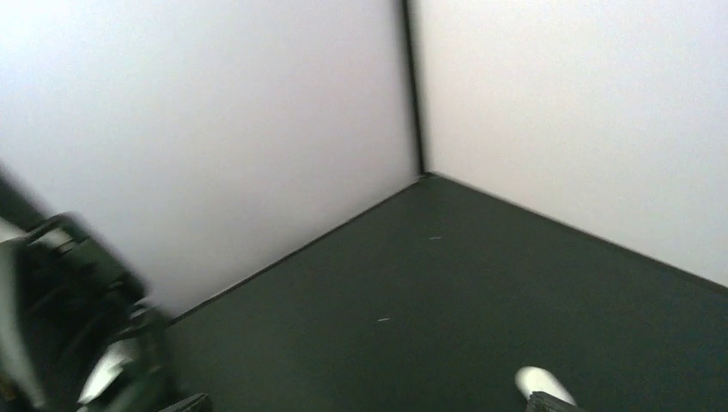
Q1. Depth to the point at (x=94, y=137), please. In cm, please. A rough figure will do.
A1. Approximately 59 cm.

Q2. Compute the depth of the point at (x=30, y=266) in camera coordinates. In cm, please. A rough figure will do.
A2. The point at (x=30, y=266) sits about 17 cm away.

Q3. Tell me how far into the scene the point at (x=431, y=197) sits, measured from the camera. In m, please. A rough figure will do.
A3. Close to 0.90 m.

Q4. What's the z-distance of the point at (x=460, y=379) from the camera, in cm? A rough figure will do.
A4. Roughly 51 cm from the viewpoint.

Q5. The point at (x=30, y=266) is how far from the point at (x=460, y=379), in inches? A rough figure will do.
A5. About 19 in, straight-line.

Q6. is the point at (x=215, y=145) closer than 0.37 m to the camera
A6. no

